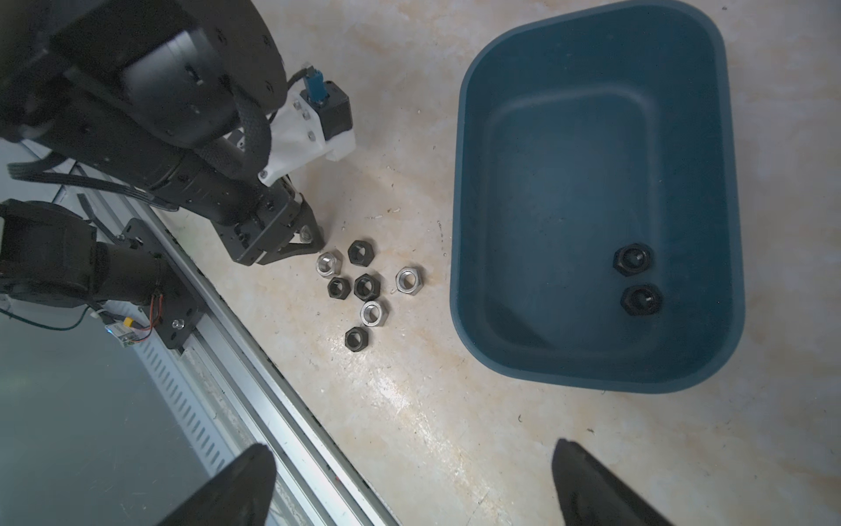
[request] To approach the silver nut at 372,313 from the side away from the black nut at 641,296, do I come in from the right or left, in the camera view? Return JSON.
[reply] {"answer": "left"}
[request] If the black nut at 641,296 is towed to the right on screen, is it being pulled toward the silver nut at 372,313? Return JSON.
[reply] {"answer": "no"}
